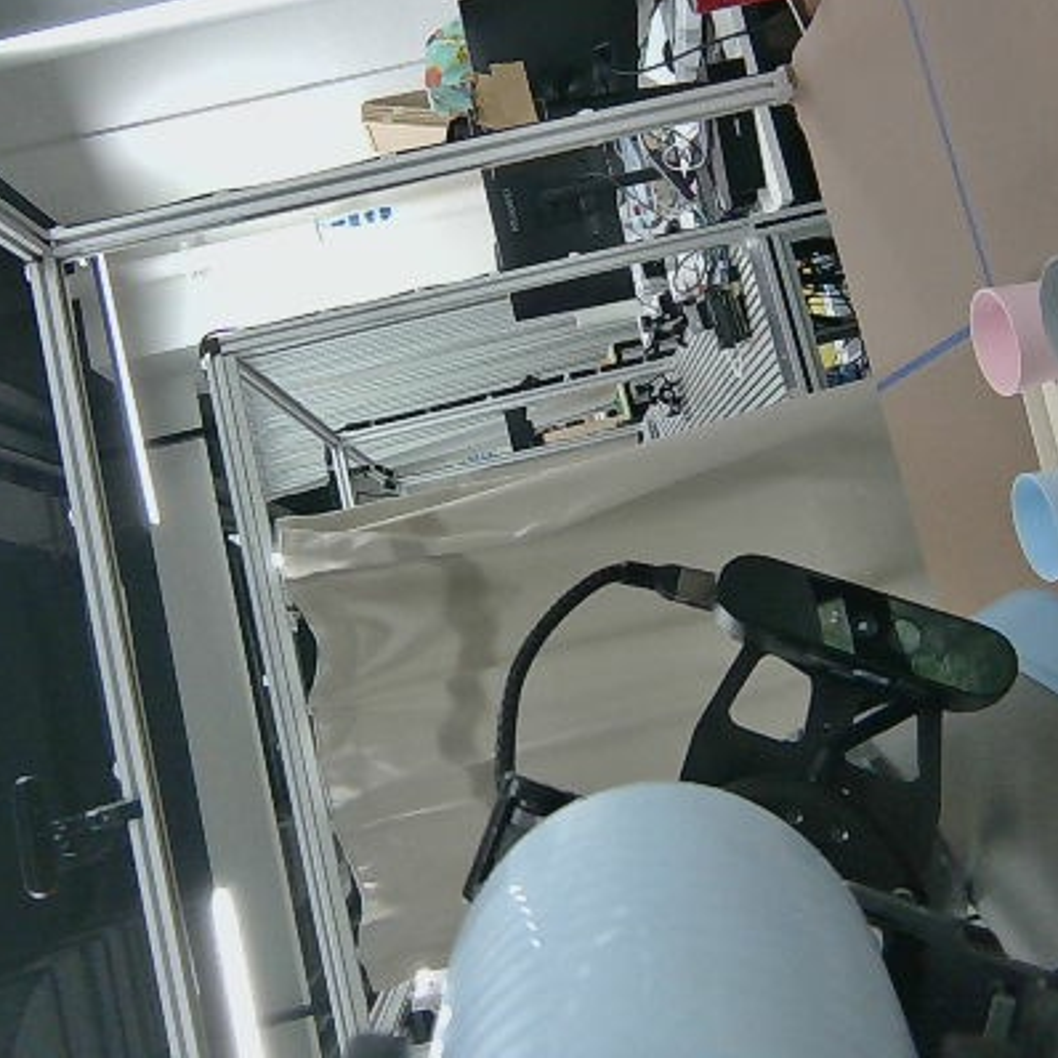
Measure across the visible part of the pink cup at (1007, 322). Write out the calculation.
Real size ≈ 7.0 cm
Edge pixels: (997, 287), (1025, 387)
Apparent size = sqrt((1025 - 997)^2 + (387 - 287)^2) = 104 px
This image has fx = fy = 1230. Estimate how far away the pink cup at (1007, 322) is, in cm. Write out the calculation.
Depth = focal length * real size / apparent size = 1230 * 7.0 / 104 = 82.8 cm
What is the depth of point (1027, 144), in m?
0.922
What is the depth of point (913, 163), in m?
1.159
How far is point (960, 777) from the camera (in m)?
0.428
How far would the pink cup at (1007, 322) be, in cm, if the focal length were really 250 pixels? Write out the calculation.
Depth = focal length * real size / apparent size = 250 * 7.0 / 104 = 16.8 cm
